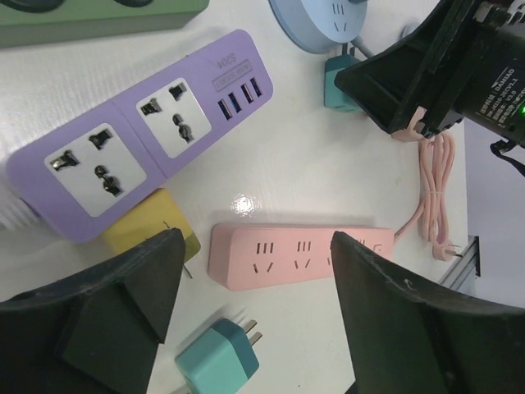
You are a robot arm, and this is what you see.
Estimate how much forward motion is left before the fingertips draw level with the yellow plug at column 157, row 213. Answer in inches. Just the number. -> 0.9
How far away from the fingertips is the pink power strip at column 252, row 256, in inches? Just the number. -> 2.9
Is the teal plug at column 217, row 364 inside 7.6 inches of the manipulator's finger tips? Yes or no? -> Yes.
What's the remaining forward stroke to the round blue socket at column 317, row 25, in inches? Just the number. -> 7.3
